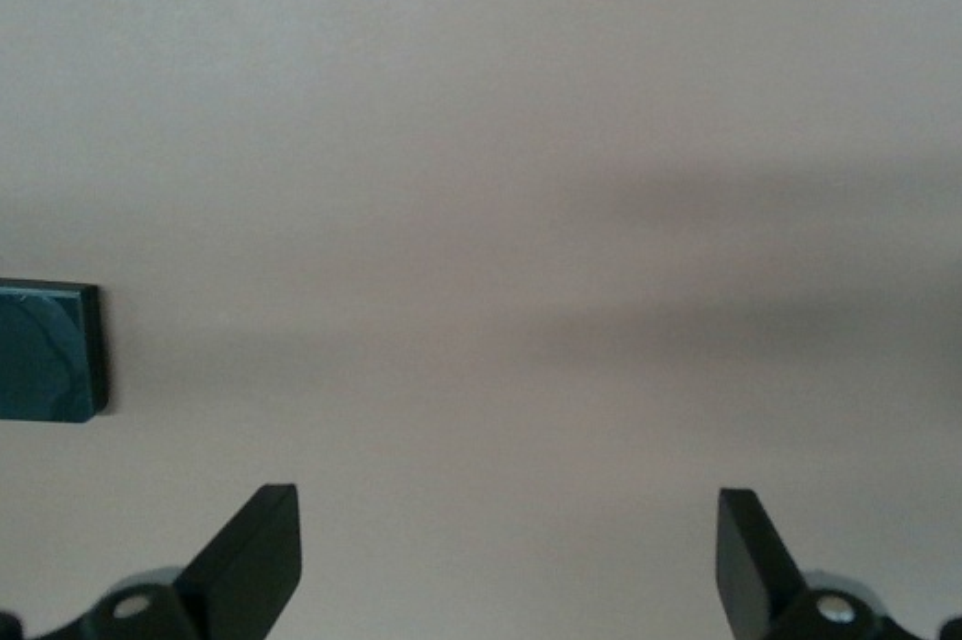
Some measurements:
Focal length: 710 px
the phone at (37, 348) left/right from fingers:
Left by 11 in
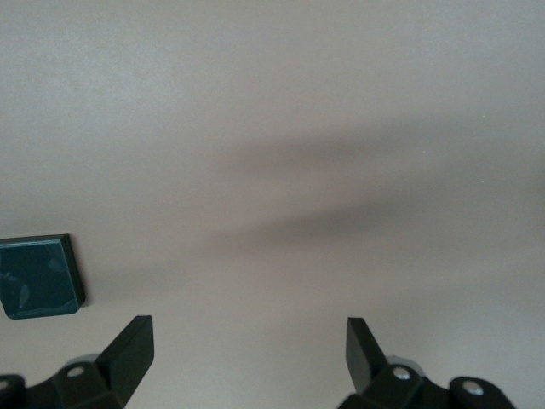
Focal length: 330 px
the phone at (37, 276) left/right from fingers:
Left by 9 in
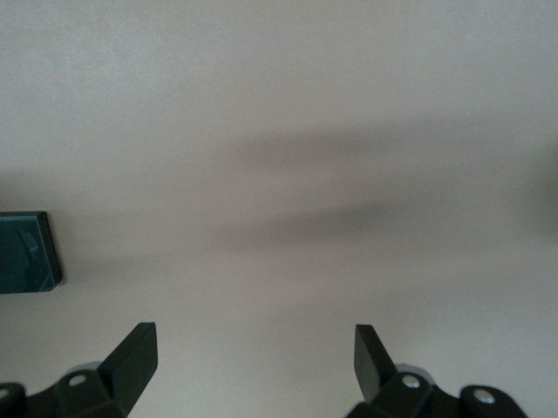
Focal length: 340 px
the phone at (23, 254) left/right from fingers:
Left by 9 in
